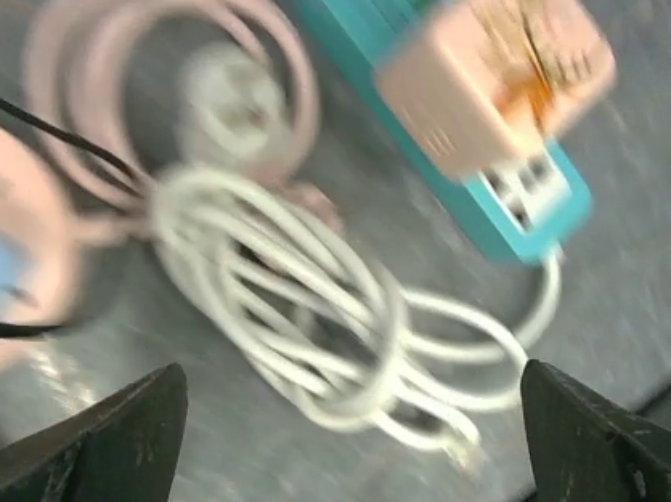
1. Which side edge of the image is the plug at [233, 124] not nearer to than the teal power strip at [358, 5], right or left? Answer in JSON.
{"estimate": "right"}
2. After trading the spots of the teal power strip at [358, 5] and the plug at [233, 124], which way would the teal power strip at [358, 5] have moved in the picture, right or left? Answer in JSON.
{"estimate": "left"}
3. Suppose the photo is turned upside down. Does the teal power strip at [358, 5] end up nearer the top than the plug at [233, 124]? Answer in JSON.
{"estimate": "no"}
